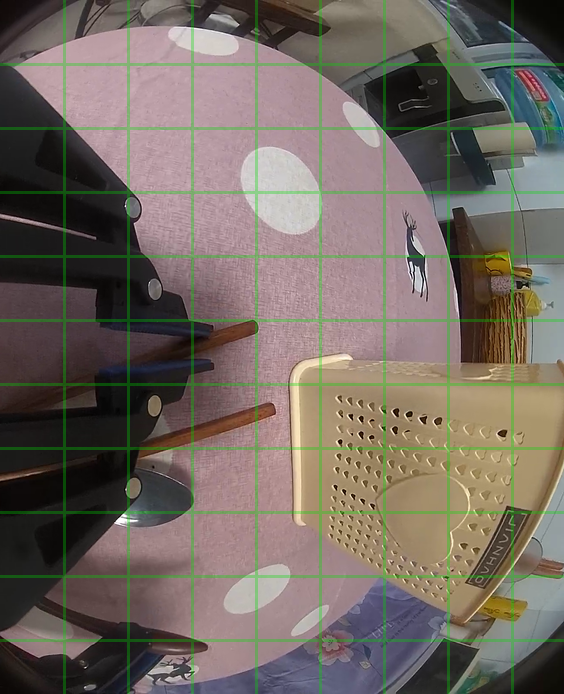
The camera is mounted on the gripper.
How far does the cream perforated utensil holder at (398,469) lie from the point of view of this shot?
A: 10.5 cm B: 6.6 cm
A
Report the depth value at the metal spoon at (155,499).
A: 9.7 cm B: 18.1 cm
A
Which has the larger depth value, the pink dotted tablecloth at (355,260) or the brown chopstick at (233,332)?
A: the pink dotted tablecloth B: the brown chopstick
A
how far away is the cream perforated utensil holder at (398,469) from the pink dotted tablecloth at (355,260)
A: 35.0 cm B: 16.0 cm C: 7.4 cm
B
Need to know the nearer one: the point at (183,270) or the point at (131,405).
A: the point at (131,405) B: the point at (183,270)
A
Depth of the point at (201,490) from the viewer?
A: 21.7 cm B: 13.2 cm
B
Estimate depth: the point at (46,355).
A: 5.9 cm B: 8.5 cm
B
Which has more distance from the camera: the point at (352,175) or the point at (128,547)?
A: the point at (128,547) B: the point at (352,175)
B
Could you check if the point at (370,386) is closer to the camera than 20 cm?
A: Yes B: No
A
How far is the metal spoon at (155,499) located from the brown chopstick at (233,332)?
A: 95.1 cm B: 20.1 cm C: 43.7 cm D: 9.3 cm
D
